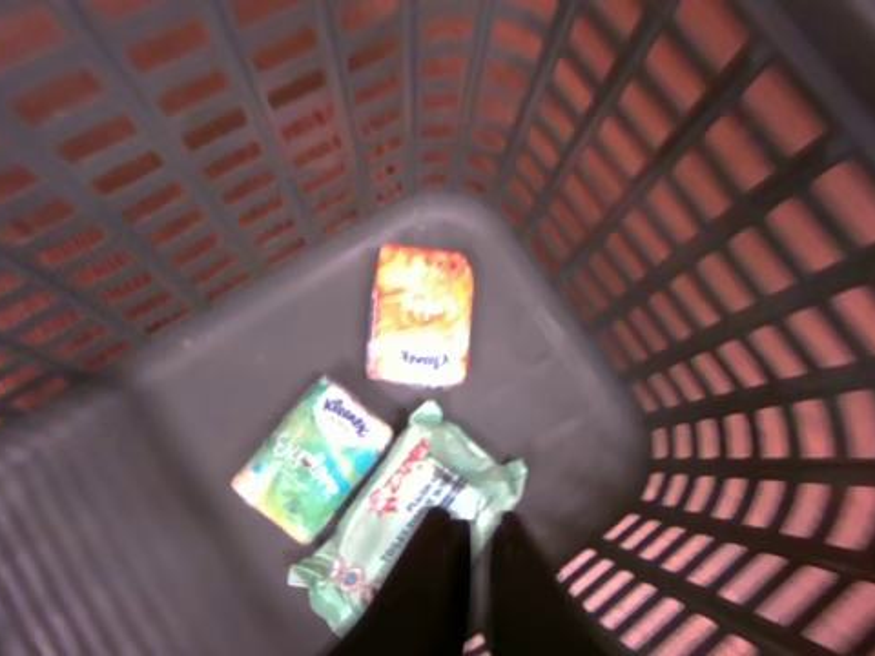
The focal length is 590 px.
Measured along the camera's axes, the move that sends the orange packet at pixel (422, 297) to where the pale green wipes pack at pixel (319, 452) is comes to 0.051 m to the left, 0.083 m down and 0.035 m back.
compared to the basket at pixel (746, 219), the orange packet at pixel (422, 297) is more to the left in this shot.
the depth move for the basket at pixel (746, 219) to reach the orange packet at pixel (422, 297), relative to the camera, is farther
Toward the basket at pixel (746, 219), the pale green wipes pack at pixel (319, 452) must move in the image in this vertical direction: up.
